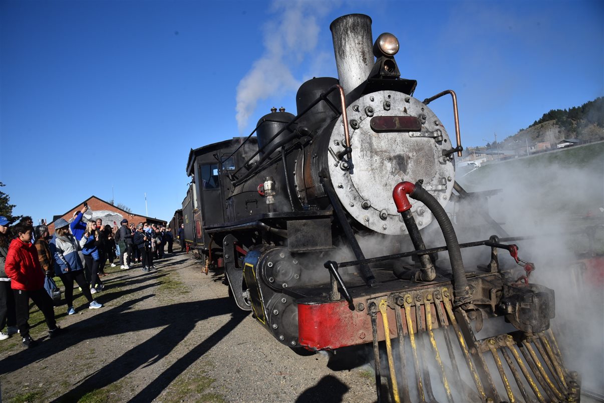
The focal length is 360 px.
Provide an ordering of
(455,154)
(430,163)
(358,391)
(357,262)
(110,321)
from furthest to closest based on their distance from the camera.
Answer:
(110,321) → (455,154) → (430,163) → (358,391) → (357,262)

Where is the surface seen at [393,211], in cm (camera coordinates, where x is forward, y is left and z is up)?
(296, -76, -8)

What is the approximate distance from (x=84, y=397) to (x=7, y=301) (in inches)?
107

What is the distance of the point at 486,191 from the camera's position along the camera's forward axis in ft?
11.3

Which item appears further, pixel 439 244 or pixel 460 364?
pixel 439 244

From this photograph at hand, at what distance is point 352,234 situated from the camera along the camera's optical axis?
2518 mm

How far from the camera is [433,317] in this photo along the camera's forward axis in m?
2.25

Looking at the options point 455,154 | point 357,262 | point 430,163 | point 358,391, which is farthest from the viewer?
point 455,154

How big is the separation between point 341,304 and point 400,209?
2.26 ft

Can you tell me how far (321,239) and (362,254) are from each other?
498 mm

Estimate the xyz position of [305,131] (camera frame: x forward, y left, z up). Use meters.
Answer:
(3.35, -0.03, 0.66)

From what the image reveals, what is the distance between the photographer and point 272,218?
101 inches

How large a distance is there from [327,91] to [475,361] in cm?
217

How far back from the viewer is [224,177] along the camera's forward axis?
7039 mm

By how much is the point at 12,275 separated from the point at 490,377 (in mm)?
5082

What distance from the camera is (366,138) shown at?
9.72 ft

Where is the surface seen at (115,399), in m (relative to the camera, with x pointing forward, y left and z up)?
(2.90, 1.51, -1.61)

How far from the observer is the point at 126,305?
661 cm

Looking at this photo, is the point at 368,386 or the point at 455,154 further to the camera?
the point at 455,154

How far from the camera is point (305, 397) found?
8.67 feet

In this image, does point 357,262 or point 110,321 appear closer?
point 357,262

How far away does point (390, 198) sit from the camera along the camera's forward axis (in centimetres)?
298

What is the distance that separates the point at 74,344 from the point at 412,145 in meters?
4.66
